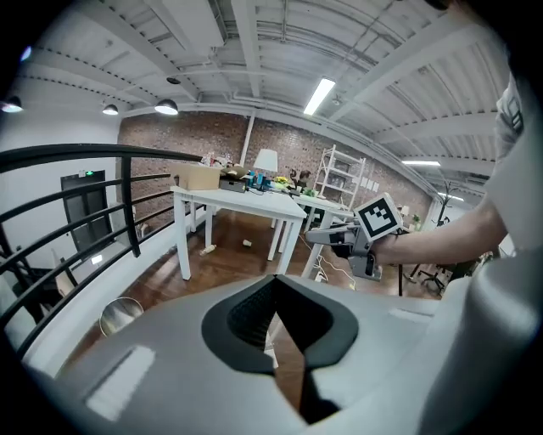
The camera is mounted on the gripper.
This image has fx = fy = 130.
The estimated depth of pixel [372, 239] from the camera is 183 mm.
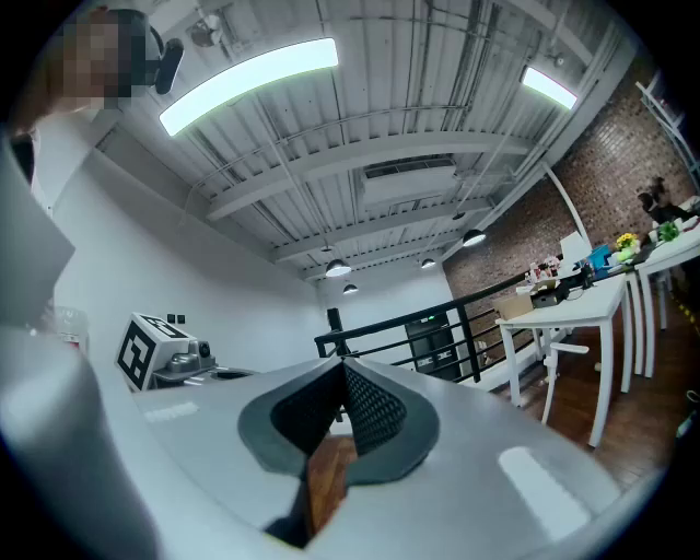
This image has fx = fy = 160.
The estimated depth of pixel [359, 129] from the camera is 1536 mm.
